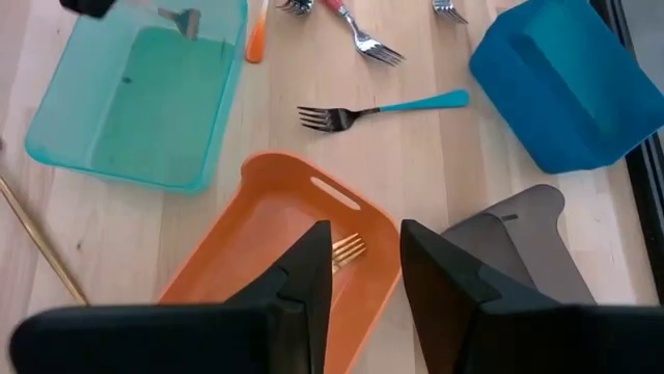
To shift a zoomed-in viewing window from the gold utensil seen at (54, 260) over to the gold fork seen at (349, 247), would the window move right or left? Right.
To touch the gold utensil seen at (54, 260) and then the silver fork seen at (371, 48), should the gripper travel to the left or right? Right.
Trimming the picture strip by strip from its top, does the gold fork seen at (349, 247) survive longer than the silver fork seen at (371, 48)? Yes.
